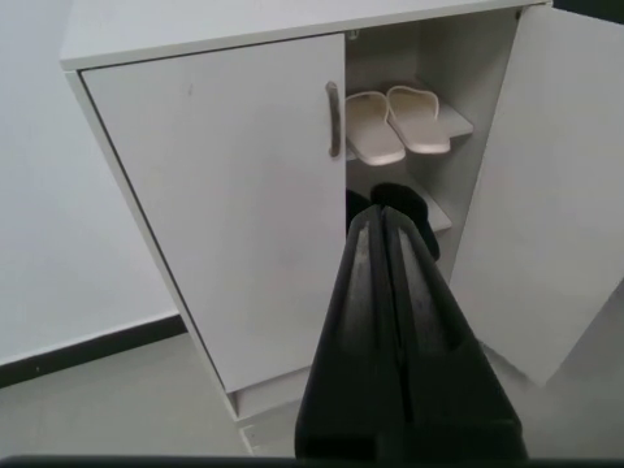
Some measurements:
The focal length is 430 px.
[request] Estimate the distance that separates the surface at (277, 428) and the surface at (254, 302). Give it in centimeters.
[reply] Looks like 37.9 centimeters.
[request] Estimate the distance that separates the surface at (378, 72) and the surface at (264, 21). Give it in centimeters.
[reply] Looks like 39.9 centimeters.
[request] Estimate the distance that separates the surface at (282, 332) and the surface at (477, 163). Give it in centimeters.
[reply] Looks like 41.7 centimeters.
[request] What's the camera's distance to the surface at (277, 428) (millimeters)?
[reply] The camera is 868 millimeters from the surface at (277, 428).
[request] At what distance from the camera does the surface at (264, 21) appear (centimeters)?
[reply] It's 39.7 centimeters away.
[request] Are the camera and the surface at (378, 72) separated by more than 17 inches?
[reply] Yep.
